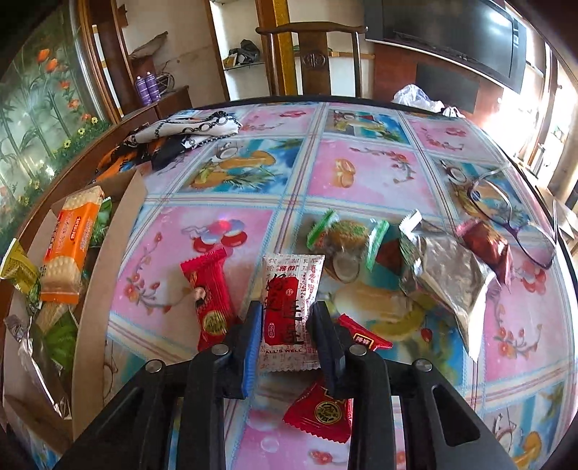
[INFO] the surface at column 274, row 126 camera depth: 0.309 metres.
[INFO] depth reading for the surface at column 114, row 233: 0.158 metres.
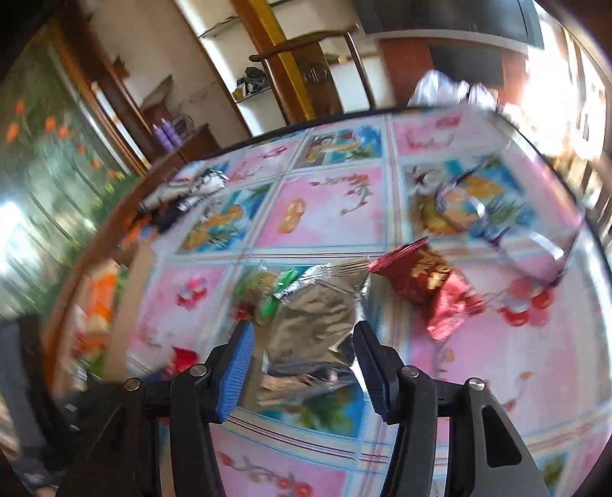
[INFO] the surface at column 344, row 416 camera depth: 0.117 metres.
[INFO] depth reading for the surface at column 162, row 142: 1.159 metres.
